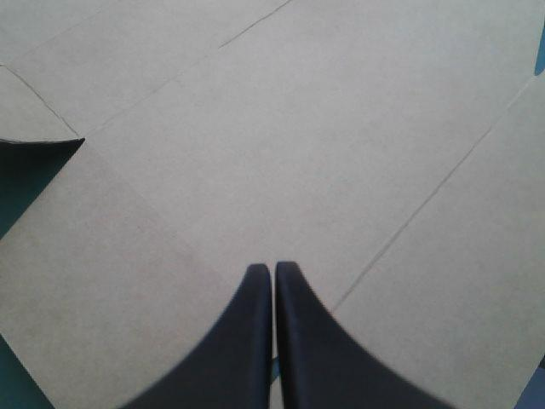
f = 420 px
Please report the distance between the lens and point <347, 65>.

279 mm from the camera.

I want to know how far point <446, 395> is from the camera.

That's 192 mm.

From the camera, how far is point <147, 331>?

I'd estimate 198 mm.

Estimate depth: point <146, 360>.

Looks like 193 mm.

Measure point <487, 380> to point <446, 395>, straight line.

Around 21 mm.

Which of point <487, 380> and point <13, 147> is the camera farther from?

Point <13, 147> lies farther out.

